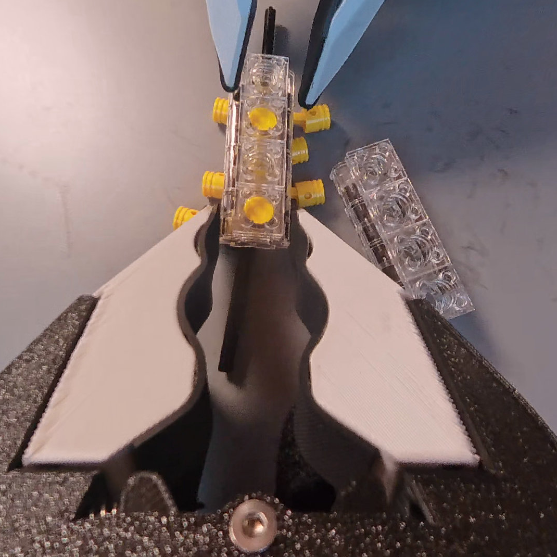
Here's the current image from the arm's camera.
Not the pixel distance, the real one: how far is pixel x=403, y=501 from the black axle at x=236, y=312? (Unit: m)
It's about 0.092 m.
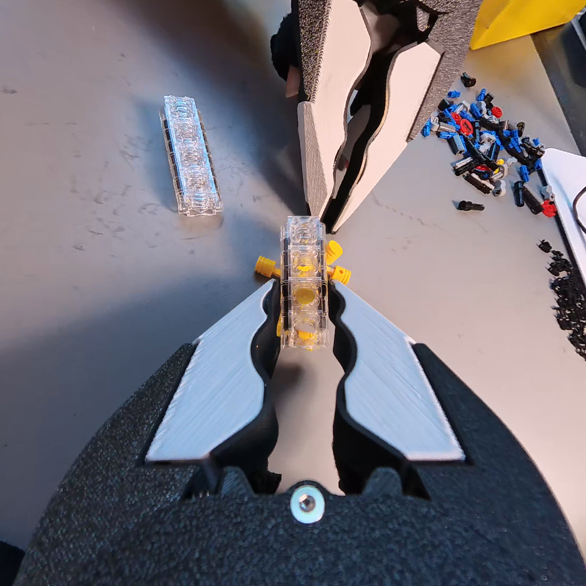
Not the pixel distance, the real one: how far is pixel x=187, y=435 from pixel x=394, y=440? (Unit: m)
It's about 0.047 m.
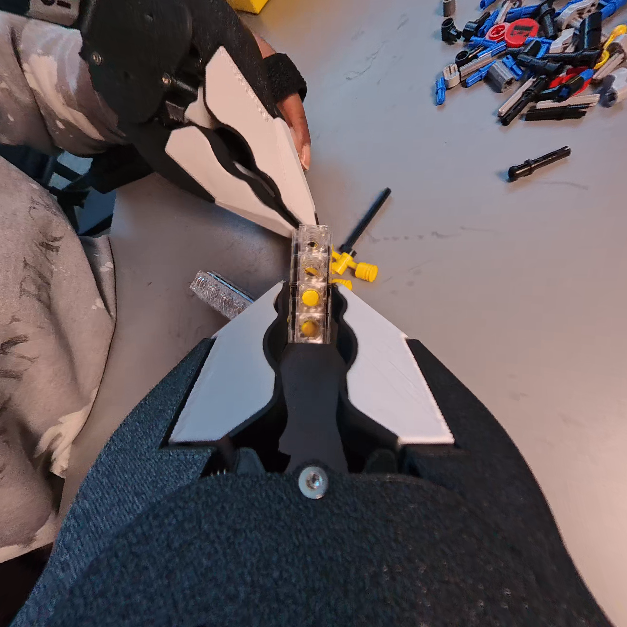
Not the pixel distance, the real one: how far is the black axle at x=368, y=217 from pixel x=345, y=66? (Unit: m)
It's about 0.150 m.
